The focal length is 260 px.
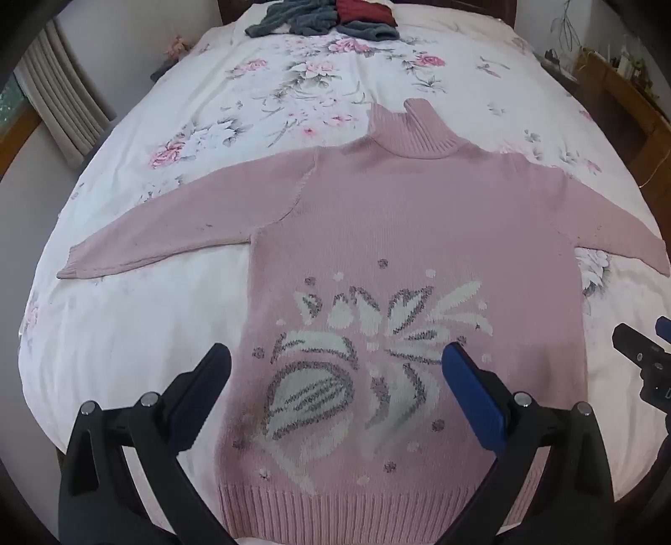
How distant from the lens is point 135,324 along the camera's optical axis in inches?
10.54

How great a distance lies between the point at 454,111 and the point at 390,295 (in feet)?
1.378

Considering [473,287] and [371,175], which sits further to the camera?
[371,175]

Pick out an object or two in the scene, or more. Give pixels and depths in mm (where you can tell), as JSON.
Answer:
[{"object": "bed", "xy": [293, 97], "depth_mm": 460}, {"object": "pink turtleneck sweater", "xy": [402, 226], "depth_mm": 309}, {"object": "curtain", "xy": [58, 105]}]

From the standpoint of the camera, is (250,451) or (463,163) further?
(463,163)

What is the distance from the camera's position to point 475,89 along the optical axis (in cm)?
43.2

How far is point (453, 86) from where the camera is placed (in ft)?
1.450

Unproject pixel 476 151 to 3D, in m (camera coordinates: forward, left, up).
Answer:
(0.345, -0.233, 0.206)

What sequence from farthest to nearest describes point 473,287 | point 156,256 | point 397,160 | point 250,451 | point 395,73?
point 395,73 → point 397,160 → point 156,256 → point 473,287 → point 250,451

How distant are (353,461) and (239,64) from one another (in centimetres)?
97.3

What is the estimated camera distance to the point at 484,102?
1.323ft

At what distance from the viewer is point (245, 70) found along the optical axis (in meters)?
0.538

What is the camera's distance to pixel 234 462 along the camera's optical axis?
7.78 inches

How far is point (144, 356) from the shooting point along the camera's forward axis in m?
0.249

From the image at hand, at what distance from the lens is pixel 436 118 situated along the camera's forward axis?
384 millimetres

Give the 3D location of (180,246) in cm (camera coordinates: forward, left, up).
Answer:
(31.3, 21.9, 4.1)

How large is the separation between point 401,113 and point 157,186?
48.2 cm

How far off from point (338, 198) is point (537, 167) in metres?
0.364
